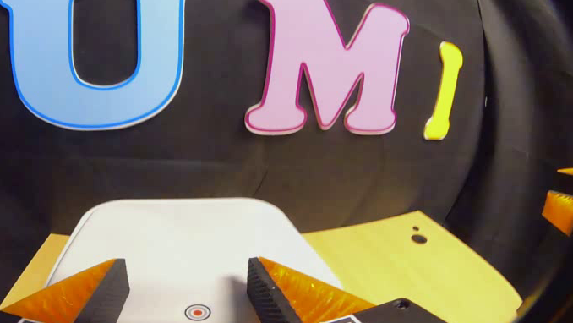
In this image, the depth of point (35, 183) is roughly 342 millimeters.
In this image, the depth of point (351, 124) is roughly 550 millimeters.
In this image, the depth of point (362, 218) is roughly 772 millimeters.
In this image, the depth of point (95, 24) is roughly 265 millimeters.
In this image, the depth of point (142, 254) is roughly 177 millimeters.
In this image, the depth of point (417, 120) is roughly 637 millimeters.
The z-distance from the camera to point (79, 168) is 372 millimeters.
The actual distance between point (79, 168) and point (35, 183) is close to 112 millimeters.
